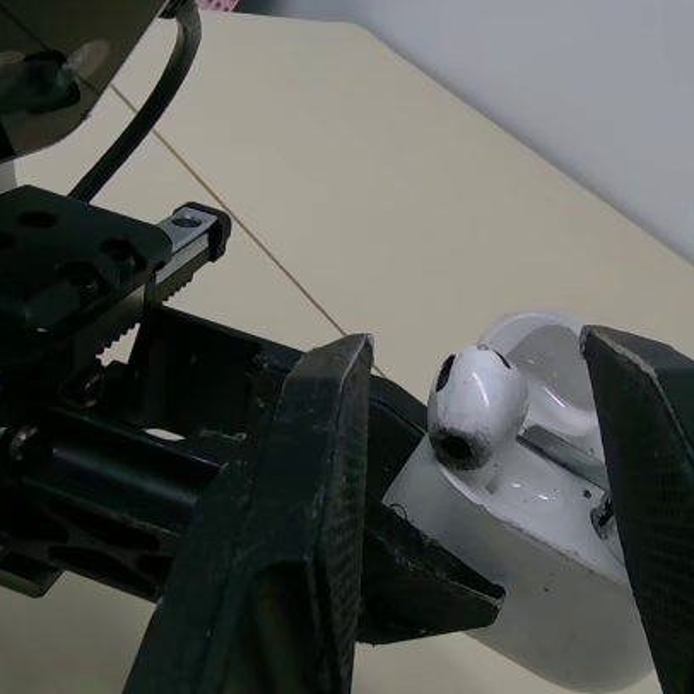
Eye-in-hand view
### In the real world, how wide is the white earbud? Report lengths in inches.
0.6

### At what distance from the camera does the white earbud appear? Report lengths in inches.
3.9

